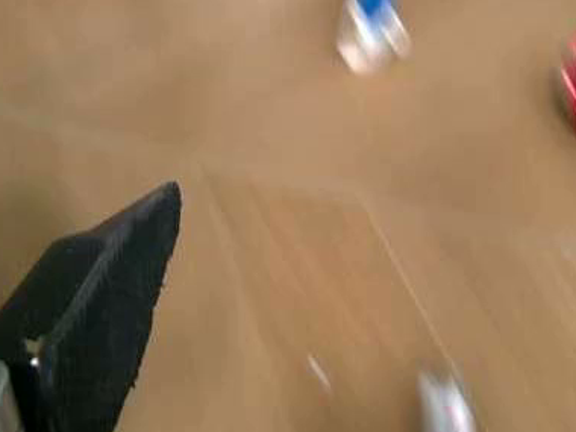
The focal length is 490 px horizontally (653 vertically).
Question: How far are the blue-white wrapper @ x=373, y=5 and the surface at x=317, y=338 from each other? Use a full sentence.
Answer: The actual distance between the blue-white wrapper @ x=373, y=5 and the surface at x=317, y=338 is close to 317 millimeters.

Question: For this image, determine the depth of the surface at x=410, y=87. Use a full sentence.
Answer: From the lens, the surface at x=410, y=87 is about 589 millimeters away.

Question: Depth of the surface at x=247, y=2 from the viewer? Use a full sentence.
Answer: The camera is separated from the surface at x=247, y=2 by 735 millimeters.

